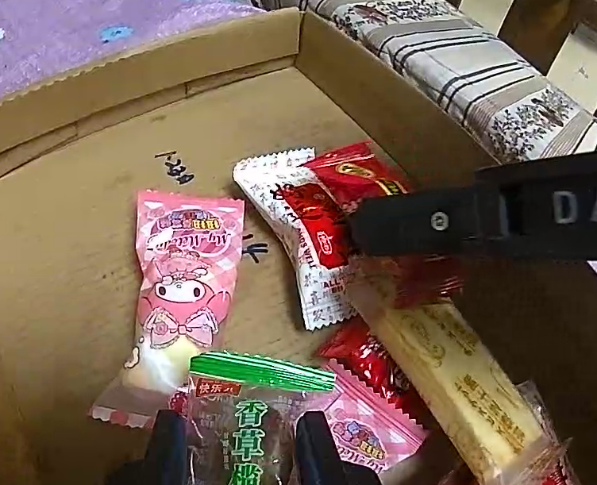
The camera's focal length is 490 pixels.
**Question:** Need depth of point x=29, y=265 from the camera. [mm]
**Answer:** Roughly 177mm.

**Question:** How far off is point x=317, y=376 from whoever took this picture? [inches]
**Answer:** Roughly 5.0in.

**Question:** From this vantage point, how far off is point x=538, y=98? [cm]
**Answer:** Roughly 63.0cm.

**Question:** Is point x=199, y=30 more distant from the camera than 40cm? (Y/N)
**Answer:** N.

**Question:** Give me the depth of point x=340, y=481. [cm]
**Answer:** Roughly 8.8cm.

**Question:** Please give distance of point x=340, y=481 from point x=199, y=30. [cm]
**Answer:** Roughly 21.5cm.

